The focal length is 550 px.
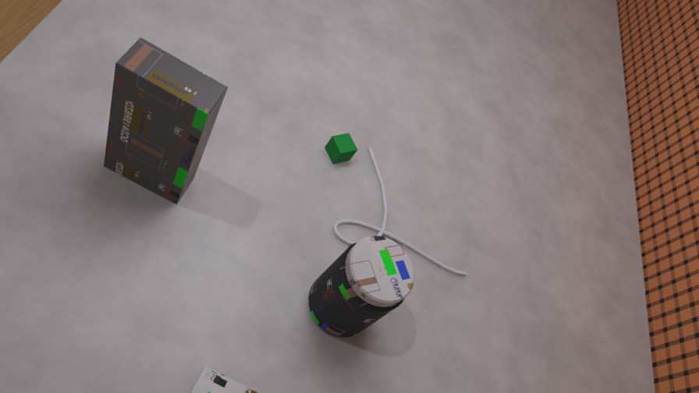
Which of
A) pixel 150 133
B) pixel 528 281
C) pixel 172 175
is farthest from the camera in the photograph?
pixel 528 281

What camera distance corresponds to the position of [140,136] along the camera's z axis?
555 mm

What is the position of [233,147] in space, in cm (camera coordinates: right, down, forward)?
(-14.9, -6.3, 70.5)

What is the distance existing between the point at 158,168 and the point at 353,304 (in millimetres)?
253

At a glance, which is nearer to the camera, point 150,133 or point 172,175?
point 150,133

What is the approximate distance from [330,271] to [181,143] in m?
0.204

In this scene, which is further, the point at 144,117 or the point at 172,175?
the point at 172,175

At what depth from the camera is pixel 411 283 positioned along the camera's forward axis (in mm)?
570

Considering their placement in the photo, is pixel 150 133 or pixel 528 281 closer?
pixel 150 133

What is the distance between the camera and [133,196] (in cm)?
61.7

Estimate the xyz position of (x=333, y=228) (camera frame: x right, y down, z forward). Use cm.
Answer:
(-2.0, 4.1, 70.3)

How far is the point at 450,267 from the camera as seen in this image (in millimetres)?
749

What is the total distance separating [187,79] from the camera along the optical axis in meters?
0.507

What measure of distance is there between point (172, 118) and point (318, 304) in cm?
25.2

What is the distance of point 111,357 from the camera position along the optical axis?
20.81 inches

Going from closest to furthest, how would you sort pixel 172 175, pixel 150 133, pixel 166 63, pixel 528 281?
pixel 166 63 → pixel 150 133 → pixel 172 175 → pixel 528 281

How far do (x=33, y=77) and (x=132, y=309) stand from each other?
0.302 meters

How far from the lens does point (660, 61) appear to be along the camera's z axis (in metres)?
1.137

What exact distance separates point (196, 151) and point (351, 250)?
0.186 metres

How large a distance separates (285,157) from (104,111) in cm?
22.5

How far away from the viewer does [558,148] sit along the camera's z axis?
0.998 meters

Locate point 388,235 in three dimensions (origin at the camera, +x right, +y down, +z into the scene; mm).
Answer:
(52, 52, 733)

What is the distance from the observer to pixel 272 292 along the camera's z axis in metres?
0.630
